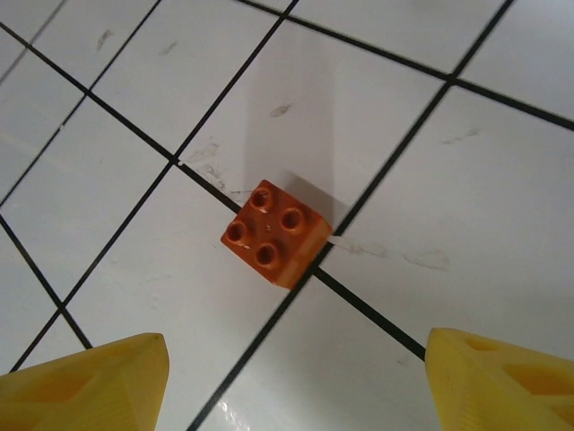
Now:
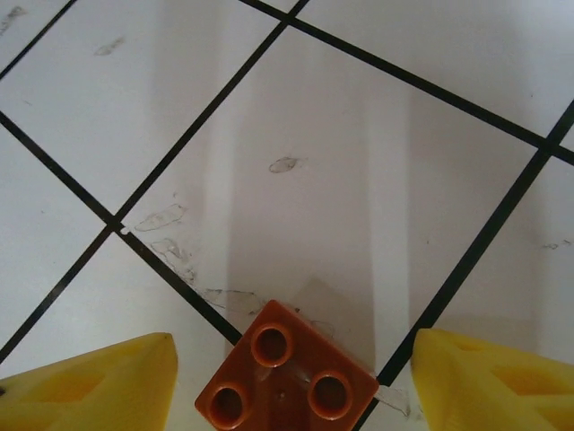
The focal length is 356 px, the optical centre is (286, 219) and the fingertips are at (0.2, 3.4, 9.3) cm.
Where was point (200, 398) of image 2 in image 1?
[223, 235]
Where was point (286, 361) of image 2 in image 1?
[270, 208]
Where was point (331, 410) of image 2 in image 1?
[291, 226]
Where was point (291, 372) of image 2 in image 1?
[273, 217]
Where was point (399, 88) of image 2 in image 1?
[357, 52]
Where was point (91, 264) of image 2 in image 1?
[160, 185]
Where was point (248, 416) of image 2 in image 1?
[248, 236]
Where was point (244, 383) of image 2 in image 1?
[246, 221]
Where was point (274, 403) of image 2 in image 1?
[263, 230]
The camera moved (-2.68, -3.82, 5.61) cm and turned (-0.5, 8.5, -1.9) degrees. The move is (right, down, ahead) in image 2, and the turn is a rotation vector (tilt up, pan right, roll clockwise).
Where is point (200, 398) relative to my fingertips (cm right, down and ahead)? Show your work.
Same point in image 1: (223, 235)
Lens distortion: small
Corrected for the turn = (223, 235) rotated by (0.5, -8.5, 1.9) degrees = (166, 229)
Disparity in y = 229 - 398 = -169 px
Pixels from centre = 229 - 219 = 10 px
Depth = (focal length * move down - pixels from centre * move ahead) / disparity = (356 * (-3.82) - 10 * 5.61) / (-169) = (-1359.92 - 56.1) / (-169) = -1416.02 / (-169) = 8.4 cm
Right of the camera = (x - centre x) * depth / focal length = (200 - 286) * 8.4 / 356 = -2.0 cm
Down from the camera = (y - centre y) * depth / focal length = (398 - 219) * 8.4 / 356 = 4.2 cm
From the fingertips = (right, down, depth) - fingertips = (-2.0, 4.2, 8.4) - (0.2, 3.4, 9.3) = (-2.2, 0.8, -0.9) cm
Would the fingertips close on that exact spot? maybe
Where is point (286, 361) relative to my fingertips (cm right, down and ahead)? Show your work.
Same point in image 1: (270, 208)
Lens distortion: small
Corrected for the turn = (270, 208) rotated by (0.5, -8.5, 1.9) degrees = (217, 203)
Disparity in y = 203 - 361 = -158 px
Pixels from centre = 203 - 219 = -16 px
Depth = (focal length * move down - pixels from centre * move ahead) / disparity = (356 * (-3.82) - (-16) * 5.61) / (-158) = (-1359.92 - (-89.76)) / (-158) = -1270.16 / (-158) = 8.0 cm
Right of the camera = (x - centre x) * depth / focal length = (286 - 286) * 8.0 / 356 = 0.0 cm
Down from the camera = (y - centre y) * depth / focal length = (361 - 219) * 8.0 / 356 = 3.2 cm
From the fingertips = (right, down, depth) - fingertips = (0.0, 3.2, 8.0) - (0.2, 3.4, 9.3) = (-0.2, -0.2, -1.3) cm
Would the fingertips close on that exact spot? yes
